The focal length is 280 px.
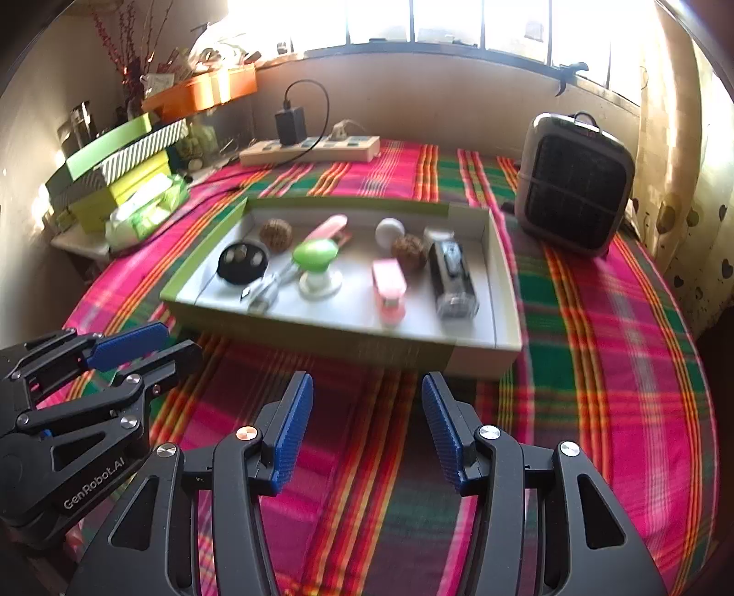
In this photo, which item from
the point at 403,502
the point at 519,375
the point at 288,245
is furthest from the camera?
the point at 288,245

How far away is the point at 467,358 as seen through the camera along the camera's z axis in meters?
0.14

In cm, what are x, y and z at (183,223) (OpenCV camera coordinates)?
(-24.9, -11.6, 31.9)

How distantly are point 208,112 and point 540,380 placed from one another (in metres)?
0.69

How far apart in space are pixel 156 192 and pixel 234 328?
32.6 centimetres

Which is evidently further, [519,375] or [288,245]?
[288,245]

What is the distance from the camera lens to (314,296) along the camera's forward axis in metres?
0.21

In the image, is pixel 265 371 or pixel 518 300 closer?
pixel 265 371

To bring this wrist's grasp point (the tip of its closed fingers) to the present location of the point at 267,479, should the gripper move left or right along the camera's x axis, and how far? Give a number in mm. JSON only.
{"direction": "left", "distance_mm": 27}

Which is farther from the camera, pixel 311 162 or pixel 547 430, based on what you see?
pixel 311 162

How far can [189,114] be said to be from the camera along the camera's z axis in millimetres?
392

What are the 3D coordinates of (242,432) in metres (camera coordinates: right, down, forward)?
(-0.038, 0.039, 0.075)

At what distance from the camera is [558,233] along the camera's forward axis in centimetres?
22.9

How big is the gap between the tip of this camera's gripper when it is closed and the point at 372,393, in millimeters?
33

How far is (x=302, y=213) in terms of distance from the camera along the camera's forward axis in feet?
0.87

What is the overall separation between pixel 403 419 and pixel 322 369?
58mm

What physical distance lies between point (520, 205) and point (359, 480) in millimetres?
279

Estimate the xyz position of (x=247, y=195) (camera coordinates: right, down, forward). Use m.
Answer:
(-0.164, -0.157, 0.351)

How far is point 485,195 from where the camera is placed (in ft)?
1.06

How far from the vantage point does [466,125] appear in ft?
1.52

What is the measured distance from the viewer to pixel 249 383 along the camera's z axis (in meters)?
0.17

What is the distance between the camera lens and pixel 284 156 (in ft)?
1.39

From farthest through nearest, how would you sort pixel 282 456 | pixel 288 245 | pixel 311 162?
1. pixel 311 162
2. pixel 288 245
3. pixel 282 456

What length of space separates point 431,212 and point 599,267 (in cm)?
19.7

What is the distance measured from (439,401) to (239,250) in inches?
7.52

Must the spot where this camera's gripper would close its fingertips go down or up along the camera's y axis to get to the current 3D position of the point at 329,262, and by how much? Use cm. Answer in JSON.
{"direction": "up", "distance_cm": 6.7}

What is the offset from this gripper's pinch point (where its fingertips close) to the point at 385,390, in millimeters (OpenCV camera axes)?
(11, 12, 30)
